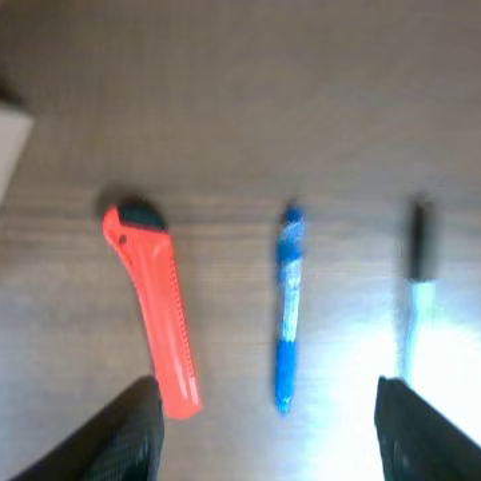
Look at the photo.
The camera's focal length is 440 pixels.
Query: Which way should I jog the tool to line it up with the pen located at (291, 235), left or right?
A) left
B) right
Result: B)
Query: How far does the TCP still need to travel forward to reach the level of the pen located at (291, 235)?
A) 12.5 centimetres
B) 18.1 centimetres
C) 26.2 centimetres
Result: B)
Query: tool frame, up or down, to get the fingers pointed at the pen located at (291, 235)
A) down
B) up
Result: A)
